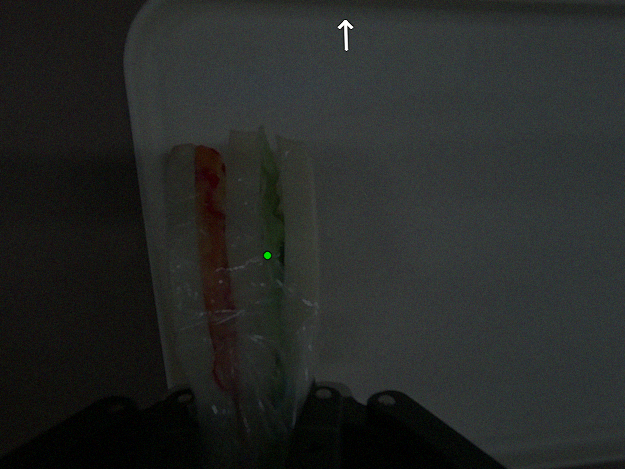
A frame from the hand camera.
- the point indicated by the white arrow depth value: 7 inches
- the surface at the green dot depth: 5 inches
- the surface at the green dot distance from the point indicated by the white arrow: 4 inches
